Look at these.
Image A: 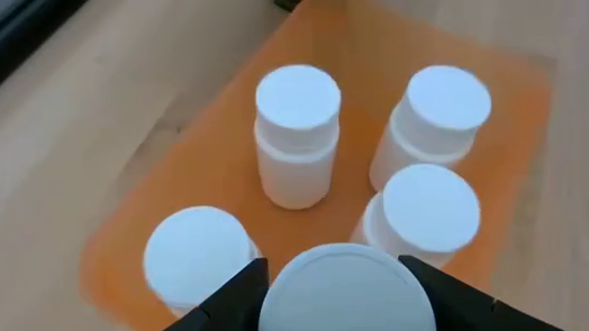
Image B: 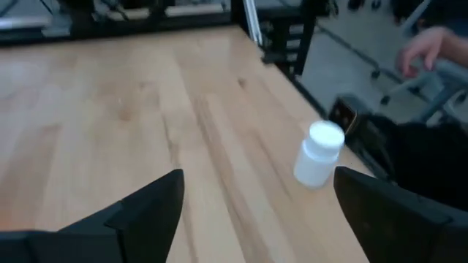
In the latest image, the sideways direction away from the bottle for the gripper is left.
